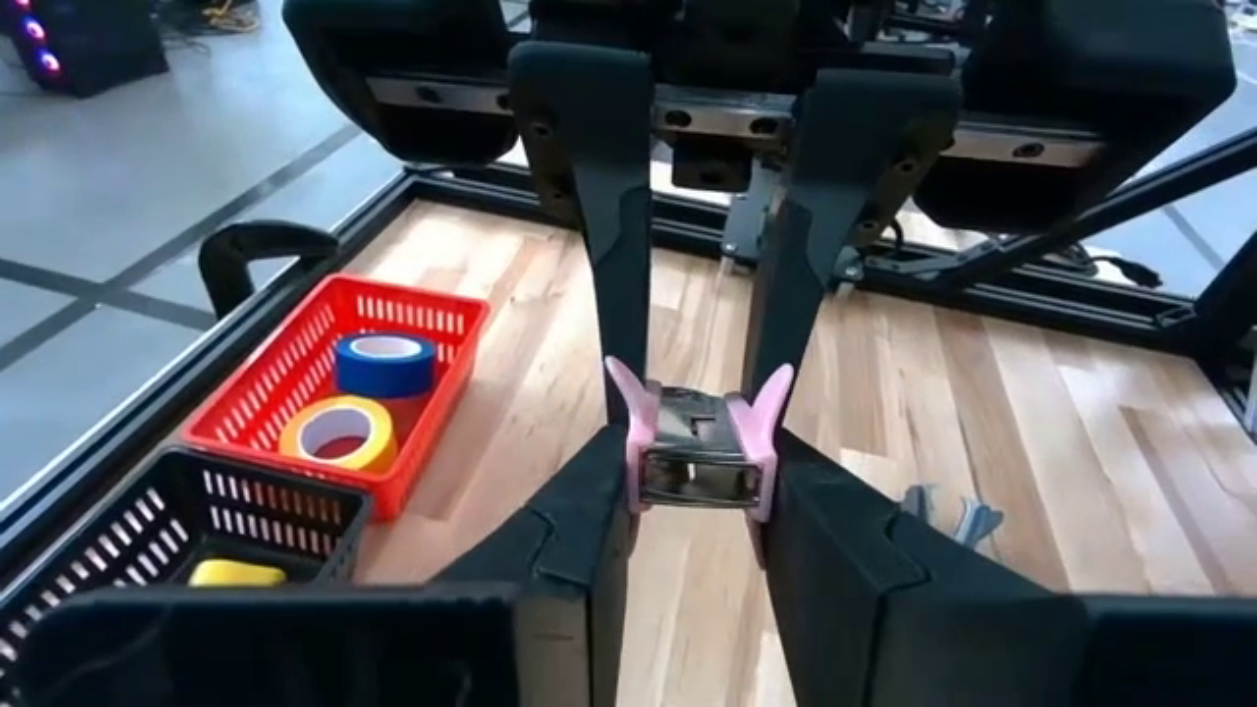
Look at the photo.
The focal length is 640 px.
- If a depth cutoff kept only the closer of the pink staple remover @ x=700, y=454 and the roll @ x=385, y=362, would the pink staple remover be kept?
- Yes
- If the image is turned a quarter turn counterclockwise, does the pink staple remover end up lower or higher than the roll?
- Higher
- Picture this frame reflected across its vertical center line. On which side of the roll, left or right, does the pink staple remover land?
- Left
